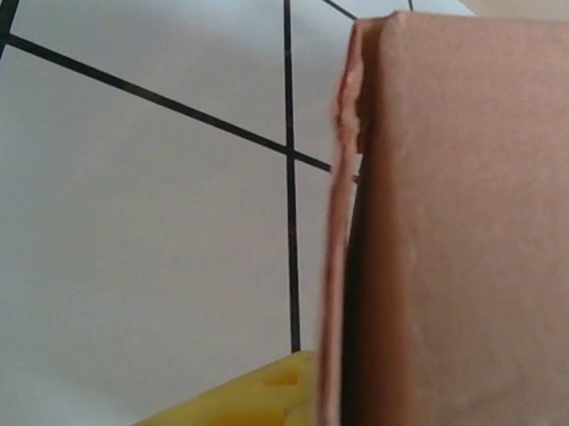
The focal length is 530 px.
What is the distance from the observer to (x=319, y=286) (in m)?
0.183

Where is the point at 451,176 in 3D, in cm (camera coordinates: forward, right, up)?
(6.0, 1.9, 0.4)

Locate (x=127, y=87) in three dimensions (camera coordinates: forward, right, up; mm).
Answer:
(165, -48, 39)

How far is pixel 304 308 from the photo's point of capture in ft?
0.580

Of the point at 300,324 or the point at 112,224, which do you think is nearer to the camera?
the point at 112,224

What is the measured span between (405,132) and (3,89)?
0.119 m

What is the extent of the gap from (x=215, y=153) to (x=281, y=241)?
0.122 ft

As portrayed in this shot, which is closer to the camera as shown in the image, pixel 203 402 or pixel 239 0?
pixel 203 402

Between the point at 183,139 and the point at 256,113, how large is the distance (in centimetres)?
3.6

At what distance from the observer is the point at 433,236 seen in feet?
0.187

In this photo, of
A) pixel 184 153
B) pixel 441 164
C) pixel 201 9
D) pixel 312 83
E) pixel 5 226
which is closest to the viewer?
pixel 441 164

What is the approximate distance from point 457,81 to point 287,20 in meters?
0.180

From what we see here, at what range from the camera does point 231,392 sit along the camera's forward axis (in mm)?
78

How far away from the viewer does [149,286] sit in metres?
0.146

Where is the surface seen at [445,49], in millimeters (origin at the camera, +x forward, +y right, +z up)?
(69, 22, 22)

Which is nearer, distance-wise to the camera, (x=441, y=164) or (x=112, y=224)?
(x=441, y=164)

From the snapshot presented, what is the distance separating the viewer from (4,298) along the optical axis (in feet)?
0.404

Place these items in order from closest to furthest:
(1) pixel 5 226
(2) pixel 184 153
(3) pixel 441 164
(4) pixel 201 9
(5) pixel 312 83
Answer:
(3) pixel 441 164
(1) pixel 5 226
(2) pixel 184 153
(4) pixel 201 9
(5) pixel 312 83

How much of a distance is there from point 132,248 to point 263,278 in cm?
4.3

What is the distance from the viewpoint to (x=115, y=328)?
0.136 metres

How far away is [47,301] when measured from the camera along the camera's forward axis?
129 millimetres

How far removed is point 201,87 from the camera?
18.4cm

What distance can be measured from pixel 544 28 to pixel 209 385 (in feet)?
0.389
